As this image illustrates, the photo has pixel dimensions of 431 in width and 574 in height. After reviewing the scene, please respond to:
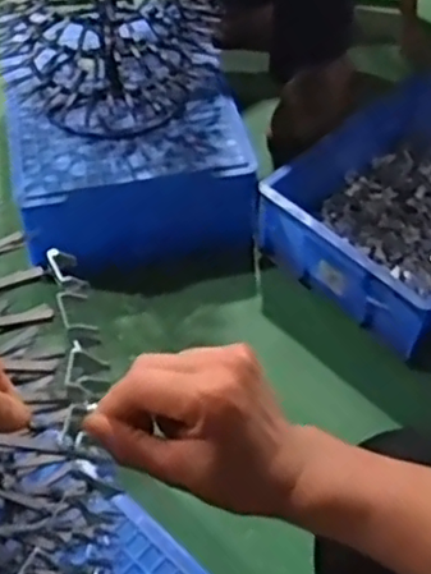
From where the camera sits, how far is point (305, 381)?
1104mm

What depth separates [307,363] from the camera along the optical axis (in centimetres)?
109.4

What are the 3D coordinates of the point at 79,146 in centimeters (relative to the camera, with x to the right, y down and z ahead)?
(-19.4, -20.2, 112.4)

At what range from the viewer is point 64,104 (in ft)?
3.61

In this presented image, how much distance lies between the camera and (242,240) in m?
1.16

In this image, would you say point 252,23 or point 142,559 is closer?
point 142,559

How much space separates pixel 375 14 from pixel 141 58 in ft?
2.07

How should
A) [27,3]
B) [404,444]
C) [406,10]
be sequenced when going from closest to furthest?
[404,444] → [27,3] → [406,10]

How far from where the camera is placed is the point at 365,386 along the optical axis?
3.486 ft

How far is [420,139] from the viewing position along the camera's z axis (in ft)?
4.03

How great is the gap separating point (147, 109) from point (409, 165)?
429mm

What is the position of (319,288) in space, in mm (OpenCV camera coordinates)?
(149, 1, 1126)

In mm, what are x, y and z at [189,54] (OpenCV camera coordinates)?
(-37, -330, 1094)

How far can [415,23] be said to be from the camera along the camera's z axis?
1.46 metres

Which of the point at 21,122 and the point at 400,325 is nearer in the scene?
the point at 400,325

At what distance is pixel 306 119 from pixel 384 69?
28.4 cm

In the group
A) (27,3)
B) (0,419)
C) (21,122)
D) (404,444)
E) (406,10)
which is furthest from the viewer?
(406,10)

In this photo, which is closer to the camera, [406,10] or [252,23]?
[252,23]

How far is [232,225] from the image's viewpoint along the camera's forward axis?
113.5cm

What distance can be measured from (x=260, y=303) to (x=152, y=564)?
427mm

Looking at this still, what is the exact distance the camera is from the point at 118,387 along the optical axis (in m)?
0.42

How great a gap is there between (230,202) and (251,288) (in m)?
0.14

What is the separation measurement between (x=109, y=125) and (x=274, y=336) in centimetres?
38.1
